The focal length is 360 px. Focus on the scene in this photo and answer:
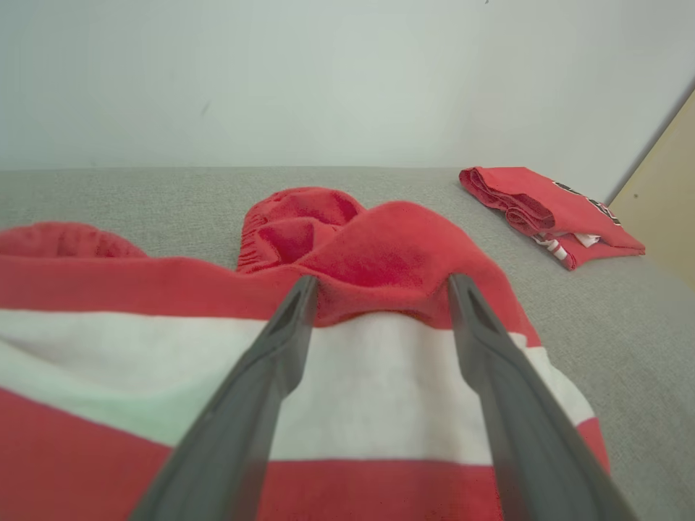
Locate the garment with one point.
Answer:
(364, 348)

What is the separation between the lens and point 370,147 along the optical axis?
22.98 inches

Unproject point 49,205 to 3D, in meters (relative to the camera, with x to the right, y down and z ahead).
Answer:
(-0.182, -0.033, 0.225)

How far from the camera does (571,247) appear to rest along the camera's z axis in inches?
12.84

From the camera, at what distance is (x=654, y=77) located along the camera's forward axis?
818 mm

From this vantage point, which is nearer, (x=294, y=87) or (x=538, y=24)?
(x=294, y=87)

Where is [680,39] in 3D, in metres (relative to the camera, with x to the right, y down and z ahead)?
(0.816, -0.551, 0.767)

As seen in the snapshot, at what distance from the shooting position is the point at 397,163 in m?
0.628

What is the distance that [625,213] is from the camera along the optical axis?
1.033 m

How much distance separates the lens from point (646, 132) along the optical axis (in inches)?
37.95

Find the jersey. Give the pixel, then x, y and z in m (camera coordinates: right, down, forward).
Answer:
(552,213), at (0.195, -0.045, 0.316)

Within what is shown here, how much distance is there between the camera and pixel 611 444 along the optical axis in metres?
0.182

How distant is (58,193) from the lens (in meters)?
0.238

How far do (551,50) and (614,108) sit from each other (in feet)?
1.136

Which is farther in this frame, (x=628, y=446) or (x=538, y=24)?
(x=538, y=24)

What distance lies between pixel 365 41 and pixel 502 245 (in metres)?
0.347

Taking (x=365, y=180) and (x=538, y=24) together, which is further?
(x=538, y=24)

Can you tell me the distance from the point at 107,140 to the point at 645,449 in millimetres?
571

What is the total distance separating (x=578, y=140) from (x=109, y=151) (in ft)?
3.170
